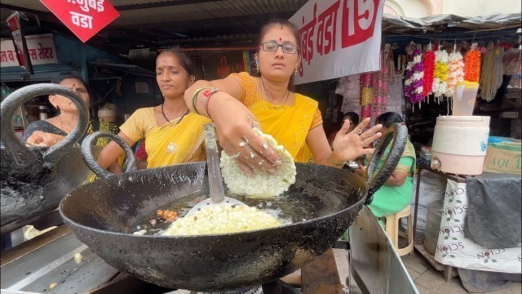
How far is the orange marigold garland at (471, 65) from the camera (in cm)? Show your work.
Endpoints: (473, 42), (472, 82)
Actual size ≈ 38.1 cm
Size in the image = √((473 - 472)² + (82 - 42)²) = 40 px
Focal length ≈ 270 px
Distance from the camera = focal length × actual size / size in the image = 270 × 38.1 / 40 = 257.2 cm
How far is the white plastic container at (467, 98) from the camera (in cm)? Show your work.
Endpoints: (467, 81), (460, 115)
Actual size ≈ 11.9 cm
Size in the image = √((467 - 460)² + (115 - 81)²) = 35 px
Distance from the camera = focal length × actual size / size in the image = 270 × 11.9 / 35 = 91.8 cm
